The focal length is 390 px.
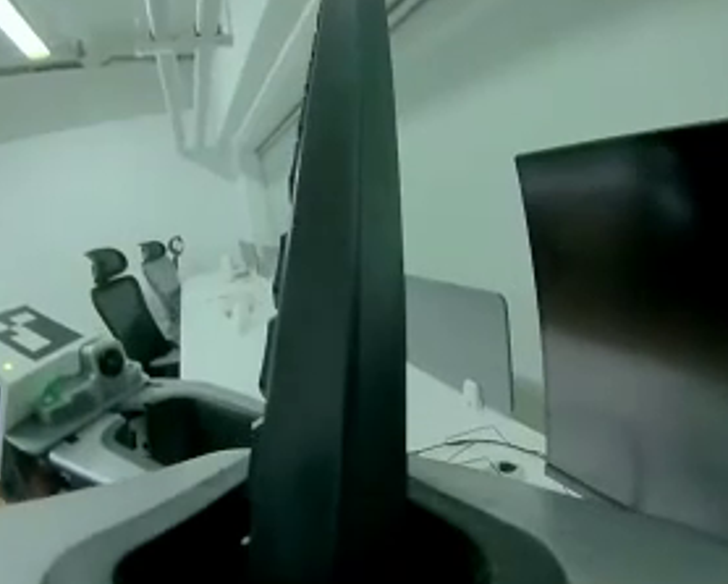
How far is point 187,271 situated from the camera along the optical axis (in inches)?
140.67

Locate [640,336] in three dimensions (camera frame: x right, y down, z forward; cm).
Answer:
(24.1, 4.2, 31.9)

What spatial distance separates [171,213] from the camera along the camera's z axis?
344.6 centimetres

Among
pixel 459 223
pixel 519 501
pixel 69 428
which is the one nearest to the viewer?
pixel 519 501

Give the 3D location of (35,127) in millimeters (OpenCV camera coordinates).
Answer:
(-2933, -1464, 2635)

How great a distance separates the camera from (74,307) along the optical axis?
315.0 cm

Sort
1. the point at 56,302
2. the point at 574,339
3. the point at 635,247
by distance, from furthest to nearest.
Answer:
the point at 56,302 > the point at 574,339 > the point at 635,247

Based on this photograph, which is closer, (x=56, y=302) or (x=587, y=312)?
(x=587, y=312)

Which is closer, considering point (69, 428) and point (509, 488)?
point (509, 488)

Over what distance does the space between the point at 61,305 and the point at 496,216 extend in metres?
3.812

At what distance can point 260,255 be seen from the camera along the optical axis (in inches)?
103.50

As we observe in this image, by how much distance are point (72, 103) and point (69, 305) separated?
6.300ft

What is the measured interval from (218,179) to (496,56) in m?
3.308

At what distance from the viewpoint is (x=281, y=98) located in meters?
2.048

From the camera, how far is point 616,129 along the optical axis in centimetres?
65.9

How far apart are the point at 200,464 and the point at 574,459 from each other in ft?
1.478

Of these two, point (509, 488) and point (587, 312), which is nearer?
point (509, 488)

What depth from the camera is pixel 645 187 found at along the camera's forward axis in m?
0.279

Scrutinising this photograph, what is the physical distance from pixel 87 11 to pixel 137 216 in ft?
6.086

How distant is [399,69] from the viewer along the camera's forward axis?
1.186 metres

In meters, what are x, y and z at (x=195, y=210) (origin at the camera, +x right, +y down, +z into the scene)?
(-1.627, -0.778, 3.540)

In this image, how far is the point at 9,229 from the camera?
8.881ft
